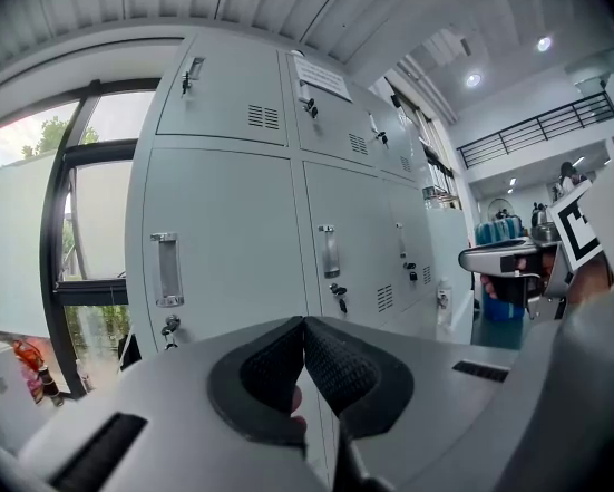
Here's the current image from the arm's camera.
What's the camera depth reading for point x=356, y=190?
Approx. 0.404 metres.

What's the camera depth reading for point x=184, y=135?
Approx. 0.213 metres.

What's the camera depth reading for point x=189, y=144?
Approx. 0.219 metres.

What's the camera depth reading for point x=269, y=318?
Approx. 0.268 metres.

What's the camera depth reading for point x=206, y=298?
Approx. 0.223 metres.

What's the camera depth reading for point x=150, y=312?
Approx. 0.179 metres.

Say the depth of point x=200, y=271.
Approx. 0.222 metres.

